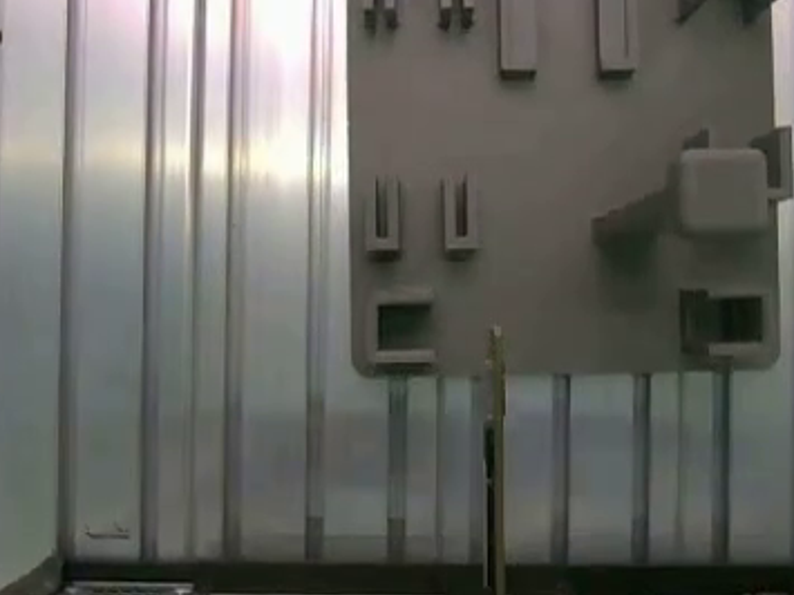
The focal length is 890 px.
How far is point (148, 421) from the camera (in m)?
0.426
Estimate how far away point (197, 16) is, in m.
0.432
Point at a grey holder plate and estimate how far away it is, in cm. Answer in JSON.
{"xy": [569, 153], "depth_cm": 42.7}
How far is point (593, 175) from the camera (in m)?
0.427
